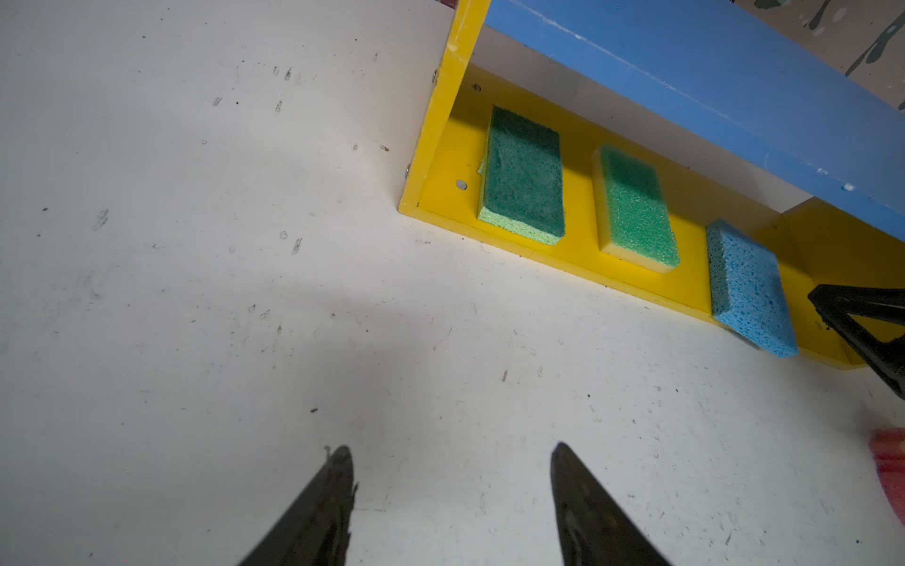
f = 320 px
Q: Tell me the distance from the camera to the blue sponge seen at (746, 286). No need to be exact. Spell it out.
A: Thirty-one centimetres
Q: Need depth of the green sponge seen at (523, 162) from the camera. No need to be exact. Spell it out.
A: Twenty-seven centimetres
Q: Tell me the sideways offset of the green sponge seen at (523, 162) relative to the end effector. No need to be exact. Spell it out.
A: Right by six centimetres
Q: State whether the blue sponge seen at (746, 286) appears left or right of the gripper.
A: Right
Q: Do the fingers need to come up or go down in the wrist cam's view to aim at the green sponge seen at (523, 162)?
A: Up
